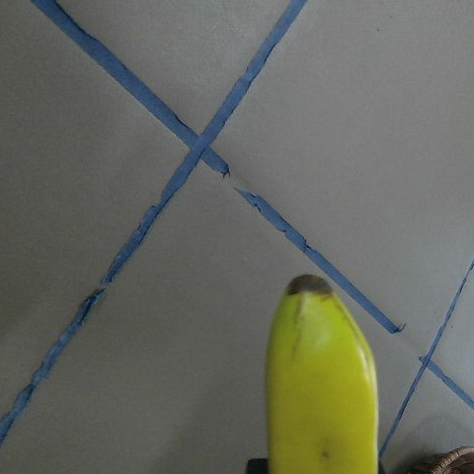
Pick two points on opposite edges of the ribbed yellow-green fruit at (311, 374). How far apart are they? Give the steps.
Physical size ≈ 3.2 cm
Endpoints: (266, 374), (375, 374)
Size in the image = 375 - 266 = 109 px
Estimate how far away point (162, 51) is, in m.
0.264
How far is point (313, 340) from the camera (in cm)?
12.6
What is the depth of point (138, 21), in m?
0.254
